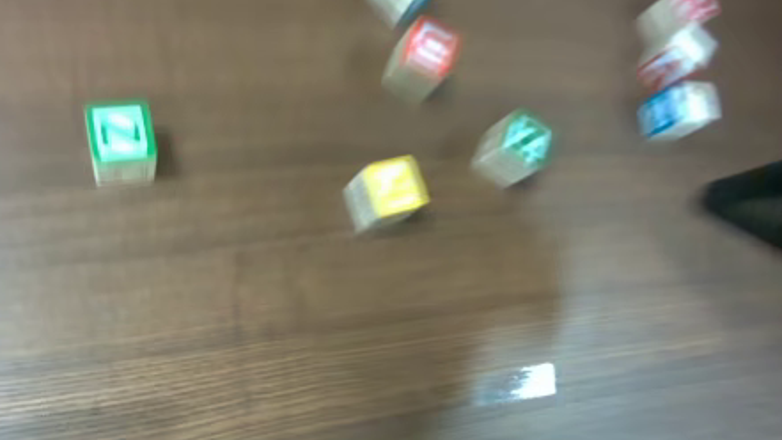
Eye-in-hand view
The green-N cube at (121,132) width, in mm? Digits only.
31
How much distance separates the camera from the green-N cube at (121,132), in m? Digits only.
0.279
